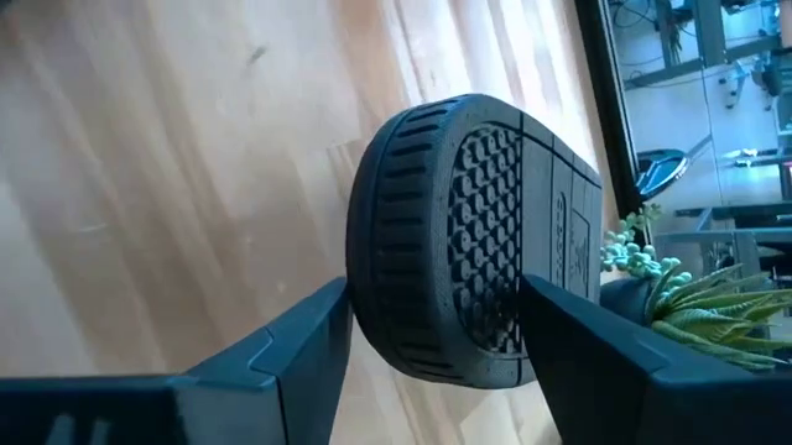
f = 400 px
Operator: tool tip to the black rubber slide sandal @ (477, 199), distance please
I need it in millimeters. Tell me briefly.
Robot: roughly 28 mm
